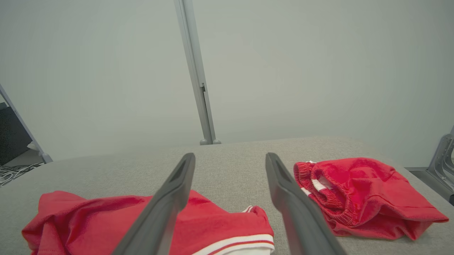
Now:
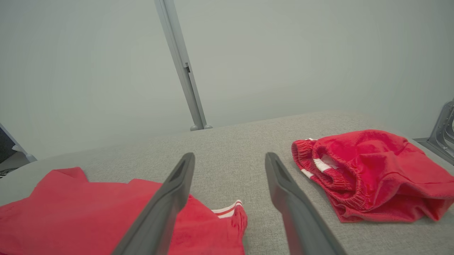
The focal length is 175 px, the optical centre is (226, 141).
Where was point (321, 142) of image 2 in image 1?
[319, 165]
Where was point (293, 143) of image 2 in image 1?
[295, 164]
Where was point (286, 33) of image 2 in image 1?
[295, 63]
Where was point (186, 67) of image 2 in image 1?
[202, 87]
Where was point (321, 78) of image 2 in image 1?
[326, 105]
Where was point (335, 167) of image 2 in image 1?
[330, 188]
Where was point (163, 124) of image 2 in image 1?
[175, 136]
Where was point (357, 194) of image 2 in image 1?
[346, 212]
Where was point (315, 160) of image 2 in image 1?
[313, 180]
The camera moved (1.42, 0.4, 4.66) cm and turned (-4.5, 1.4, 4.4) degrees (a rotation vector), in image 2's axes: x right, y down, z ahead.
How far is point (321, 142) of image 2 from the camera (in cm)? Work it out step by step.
Match in image 1: (319, 165)
Lens distortion: small
Corrected for the turn = (319, 165) rotated by (4.5, -1.4, -4.4) degrees = (314, 144)
Disparity in x = 314 - 321 = -7 px, too small to triangulate
Estimated depth ≈ 25.0 cm
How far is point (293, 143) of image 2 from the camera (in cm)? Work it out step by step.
Match in image 1: (295, 164)
Lens distortion: small
Corrected for the turn = (295, 164) rotated by (4.5, -1.4, -4.4) degrees = (291, 145)
Disparity in x = 291 - 293 = -2 px, too small to triangulate
Estimated depth ≈ 26.3 cm
